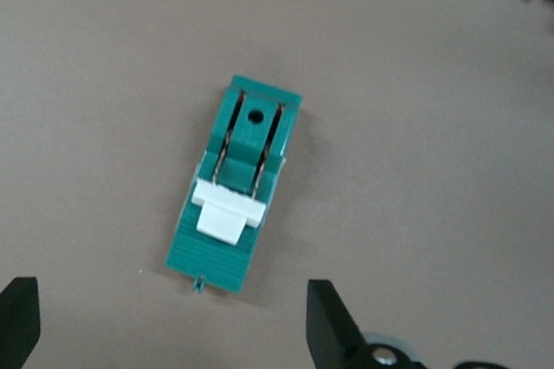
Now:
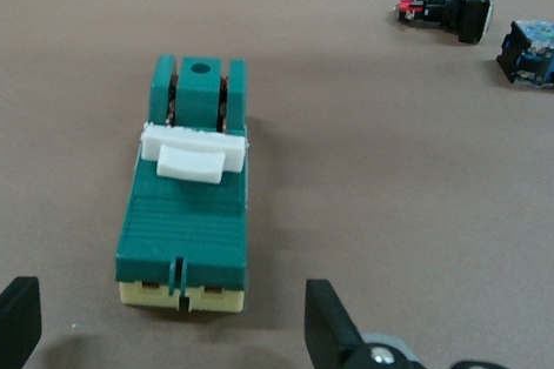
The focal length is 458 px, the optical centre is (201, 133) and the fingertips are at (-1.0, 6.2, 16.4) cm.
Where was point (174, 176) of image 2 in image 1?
[207, 234]
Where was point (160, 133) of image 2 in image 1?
[206, 193]
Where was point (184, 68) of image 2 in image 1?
[242, 115]
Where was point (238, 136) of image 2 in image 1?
[262, 204]
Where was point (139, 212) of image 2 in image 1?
[183, 235]
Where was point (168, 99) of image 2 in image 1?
[222, 147]
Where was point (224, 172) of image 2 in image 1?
[243, 230]
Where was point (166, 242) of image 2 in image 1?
[195, 263]
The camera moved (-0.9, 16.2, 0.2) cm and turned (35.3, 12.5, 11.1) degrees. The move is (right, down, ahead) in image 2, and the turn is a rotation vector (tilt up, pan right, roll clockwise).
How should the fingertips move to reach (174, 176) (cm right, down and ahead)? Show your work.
In image 1: (207, 234)
Lens distortion: small
Without the rotation = (207, 234) rotated by (-35.3, -12.5, -11.1) degrees = (148, 650)
Disparity in y = 650 − 176 = 474 px
Pixels from centre = 650 − 133 = 517 px
Depth = (focal length × move down − pixels from centre × move ahead) / disparity = (458 × 16.2 − 517 × 0.2) / 474 = (7419.6 − 103.4) / 474 = 7316.2 / 474 = 15.4 cm
Right of the camera = (x − centre x) × depth / focal length = (174 − 201) × 15.4 / 458 = -0.9 cm
Down from the camera = (y − centre y) × depth / focal length = (176 − 133) × 15.4 / 458 = 1.4 cm
From the fingertips = (right, down, depth) − fingertips = (-0.9, 1.4, 15.4) − (-1.0, 6.2, 16.4) = (0.1, -4.8, -1.0) cm
Between the fingers? no
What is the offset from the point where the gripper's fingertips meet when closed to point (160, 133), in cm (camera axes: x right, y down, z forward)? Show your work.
In image 1: (206, 193)
Lens distortion: small
Without the rotation = (206, 193) rotated by (-35.3, -12.5, -11.1) degrees = (137, 571)
Disparity in y = 571 − 133 = 438 px
Pixels from centre = 571 − 133 = 438 px
Depth = (focal length × move down − pixels from centre × move ahead) / disparity = (458 × 16.2 − 438 × 0.2) / 438 = (7419.6 − 87.6) / 438 = 7332 / 438 = 16.7 cm
Right of the camera = (x − centre x) × depth / focal length = (160 − 201) × 16.7 / 458 = -1.5 cm
Down from the camera = (y − centre y) × depth / focal length = (133 − 133) × 16.7 / 458 = 0.0 cm
From the fingertips = (right, down, depth) − fingertips = (-1.5, 0.0, 16.7) − (-1.0, 6.2, 16.4) = (-0.5, -6.2, 0.3) cm
Between the fingers? no
